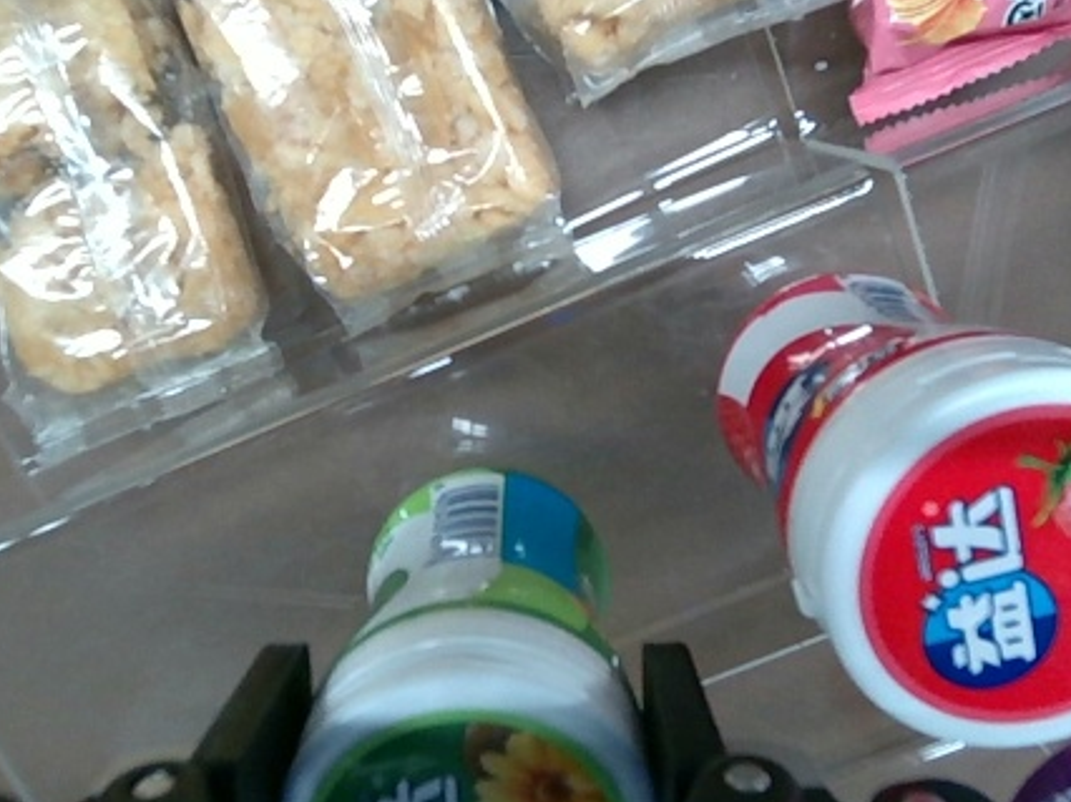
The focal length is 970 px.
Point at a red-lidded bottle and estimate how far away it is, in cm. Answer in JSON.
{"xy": [1009, 536], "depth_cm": 12.5}
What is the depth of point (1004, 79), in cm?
22.5
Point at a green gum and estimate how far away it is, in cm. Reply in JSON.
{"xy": [471, 800], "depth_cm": 13.0}
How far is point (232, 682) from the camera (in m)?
0.311
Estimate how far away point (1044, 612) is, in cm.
12.7
